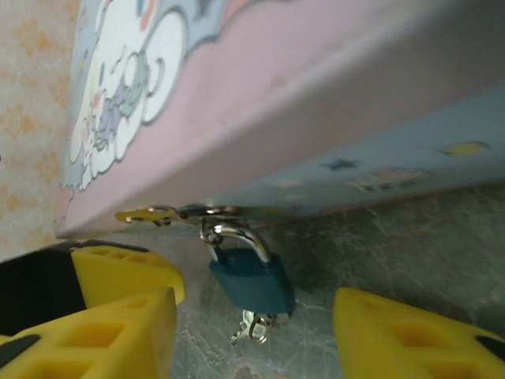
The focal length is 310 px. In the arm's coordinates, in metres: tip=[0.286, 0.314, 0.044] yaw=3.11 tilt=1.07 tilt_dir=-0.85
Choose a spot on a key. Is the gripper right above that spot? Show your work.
Key: at (253, 326)
Where the gripper would land: (270, 301)
Offset right in the picture ~ -0.037 m
Offset up in the picture ~ -0.016 m
Picture right, in the arm's axes = (cos(yaw), sin(yaw)) = (cos(3.11), sin(3.11)) = (-1.000, 0.032)
Picture up, in the arm's axes = (-sin(yaw), cos(yaw)) = (-0.032, -1.000)
Move = offset right * picture right + offset up * picture up = -0.037 * (-1.000, 0.032) + (-0.016) * (-0.032, -1.000) = (0.038, 0.015) m
Goal = tip + move = (0.286, 0.314) + (0.038, 0.015) = (0.324, 0.329) m
Distance to move = sqrt(0.038**2 + 0.015**2) = 0.041 m
Lined up (within 0.02 m)? 0.041 >= 0.02, so no
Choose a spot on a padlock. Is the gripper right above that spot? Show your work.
Padlock: at (254, 283)
Where the gripper would land: (270, 301)
Offset right in the picture ~ 0.000 m
Offset up in the picture ~ 0.005 m
Picture right, in the arm's axes = (cos(yaw), sin(yaw)) = (cos(3.11), sin(3.11)) = (-1.000, 0.032)
Picture up, in the arm's axes = (-sin(yaw), cos(yaw)) = (-0.032, -1.000)
Move = offset right * picture right + offset up * picture up = 0.000 * (-1.000, 0.032) + 0.005 * (-0.032, -1.000) = (0.000, -0.005) m
Goal = tip + move = (0.286, 0.314) + (0.000, -0.005) = (0.286, 0.309) m
Distance to move = sqrt(0.000**2 + (-0.005)**2) = 0.005 m
Lined up (within 0.02 m)? 0.005 < 0.02, so yes
